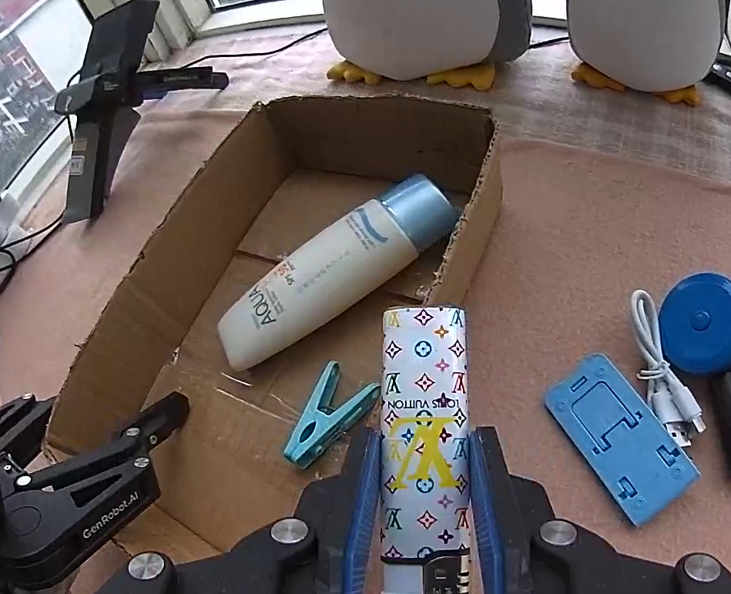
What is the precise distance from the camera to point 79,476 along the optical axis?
0.173 m

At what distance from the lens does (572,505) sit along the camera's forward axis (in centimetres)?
17.9

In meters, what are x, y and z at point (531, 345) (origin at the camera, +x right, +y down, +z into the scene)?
(0.082, 0.024, 0.224)

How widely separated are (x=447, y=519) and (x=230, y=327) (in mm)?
178

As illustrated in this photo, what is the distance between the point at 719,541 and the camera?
0.146 meters

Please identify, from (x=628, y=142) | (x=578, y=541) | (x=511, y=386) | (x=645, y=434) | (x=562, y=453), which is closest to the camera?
(x=578, y=541)

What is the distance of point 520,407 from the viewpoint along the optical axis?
0.210 m

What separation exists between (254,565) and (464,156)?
0.787ft

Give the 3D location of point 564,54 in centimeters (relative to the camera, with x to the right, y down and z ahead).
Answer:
(16.6, -21.5, 35.0)

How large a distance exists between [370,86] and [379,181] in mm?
131

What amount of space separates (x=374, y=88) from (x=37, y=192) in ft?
1.433

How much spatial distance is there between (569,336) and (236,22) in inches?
22.21

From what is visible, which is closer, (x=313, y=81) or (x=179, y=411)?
(x=179, y=411)

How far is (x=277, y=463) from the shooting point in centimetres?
22.3

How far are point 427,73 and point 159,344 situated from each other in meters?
0.287

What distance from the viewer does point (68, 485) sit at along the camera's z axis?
0.169 m

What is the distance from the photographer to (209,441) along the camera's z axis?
0.792ft

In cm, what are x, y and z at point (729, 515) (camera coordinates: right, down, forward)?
(16.1, 9.8, 15.1)

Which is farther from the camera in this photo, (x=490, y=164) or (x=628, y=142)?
(x=628, y=142)

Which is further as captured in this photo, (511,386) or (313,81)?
(313,81)

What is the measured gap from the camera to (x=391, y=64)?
0.357 m

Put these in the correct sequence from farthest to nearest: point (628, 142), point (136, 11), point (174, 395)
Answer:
point (136, 11) → point (628, 142) → point (174, 395)

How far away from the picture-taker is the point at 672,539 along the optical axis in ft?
0.510
